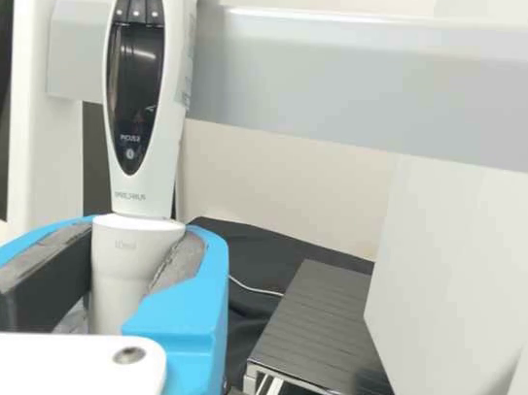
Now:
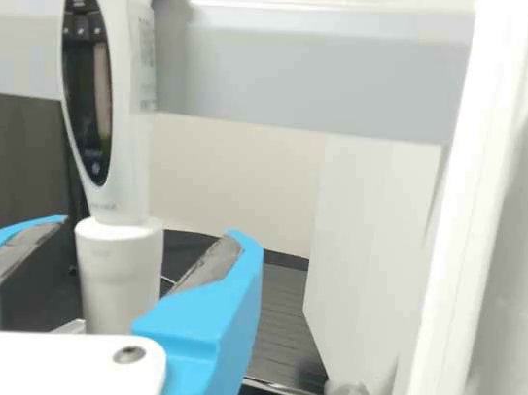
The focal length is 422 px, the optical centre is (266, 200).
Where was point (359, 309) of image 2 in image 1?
[435, 326]
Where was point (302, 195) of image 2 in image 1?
[357, 192]
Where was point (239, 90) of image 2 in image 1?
[347, 108]
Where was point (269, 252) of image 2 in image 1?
[320, 249]
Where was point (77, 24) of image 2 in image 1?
moved
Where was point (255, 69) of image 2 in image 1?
[366, 86]
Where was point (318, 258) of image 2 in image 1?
[384, 268]
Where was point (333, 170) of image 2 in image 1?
[406, 175]
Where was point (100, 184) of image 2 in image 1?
moved
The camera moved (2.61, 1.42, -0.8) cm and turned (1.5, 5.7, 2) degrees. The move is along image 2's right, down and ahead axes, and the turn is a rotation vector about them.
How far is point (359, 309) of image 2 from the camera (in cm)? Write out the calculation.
Match in image 1: (435, 326)
Lens distortion: small
Without the rotation = (435, 326) rotated by (-1.5, -5.7, -2) degrees = (393, 328)
Parallax in x = 393 - 359 = 34 px
Pixels from centre = 393 - 266 = 127 px
Depth = (focal length * move right - pixels from centre * move ahead) / parallax = (422 * 2.61 - 127 * (-0.8)) / 34 = (1101.42 - (-101.6)) / 34 = 1203.02 / 34 = 35.4 cm
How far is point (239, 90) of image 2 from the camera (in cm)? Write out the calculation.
Match in image 1: (347, 108)
Lens distortion: small
Without the rotation = (347, 108) rotated by (-1.5, -5.7, -2) degrees = (301, 119)
Parallax in x = 301 - 239 = 62 px
Pixels from centre = 301 - 266 = 35 px
Depth = (focal length * move right - pixels from centre * move ahead) / parallax = (422 * 2.61 - 35 * (-0.8)) / 62 = (1101.42 - (-28)) / 62 = 1129.42 / 62 = 18.2 cm
